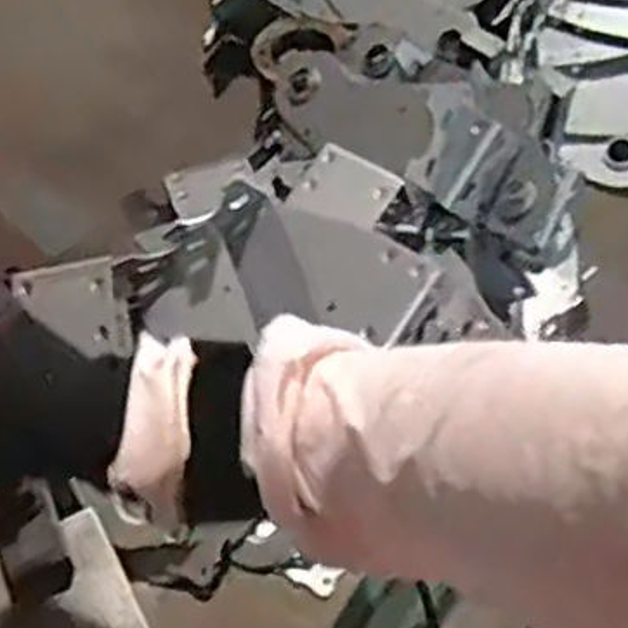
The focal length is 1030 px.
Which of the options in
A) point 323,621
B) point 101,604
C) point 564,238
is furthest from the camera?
point 564,238

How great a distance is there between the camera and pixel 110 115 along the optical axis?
857mm

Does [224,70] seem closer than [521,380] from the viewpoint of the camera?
No

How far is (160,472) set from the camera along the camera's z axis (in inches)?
14.05

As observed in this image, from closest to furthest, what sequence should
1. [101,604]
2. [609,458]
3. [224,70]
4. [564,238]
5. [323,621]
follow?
[609,458]
[101,604]
[323,621]
[564,238]
[224,70]

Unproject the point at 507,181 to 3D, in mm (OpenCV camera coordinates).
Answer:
(124, -85, 664)

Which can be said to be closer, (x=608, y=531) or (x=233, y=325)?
(x=608, y=531)

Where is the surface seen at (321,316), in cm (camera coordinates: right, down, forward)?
(0.5, 0.2, 60.3)

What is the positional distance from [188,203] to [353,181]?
0.12 metres

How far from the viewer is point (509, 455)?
1.082 feet

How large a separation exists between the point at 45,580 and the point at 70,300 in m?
0.17

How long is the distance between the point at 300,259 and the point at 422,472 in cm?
28.5

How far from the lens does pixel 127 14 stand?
2.937 ft

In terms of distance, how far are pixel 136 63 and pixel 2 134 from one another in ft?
0.42

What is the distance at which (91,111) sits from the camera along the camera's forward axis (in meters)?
0.86

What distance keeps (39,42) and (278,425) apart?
0.66m

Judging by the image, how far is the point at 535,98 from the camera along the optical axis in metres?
0.69

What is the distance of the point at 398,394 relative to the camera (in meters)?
0.35

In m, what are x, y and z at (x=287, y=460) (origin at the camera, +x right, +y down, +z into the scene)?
(-0.009, 0.050, 0.354)

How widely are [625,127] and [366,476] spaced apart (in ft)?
1.80

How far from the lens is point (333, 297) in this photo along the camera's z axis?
60.6 cm

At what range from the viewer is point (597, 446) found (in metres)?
0.32

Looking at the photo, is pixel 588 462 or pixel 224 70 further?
pixel 224 70
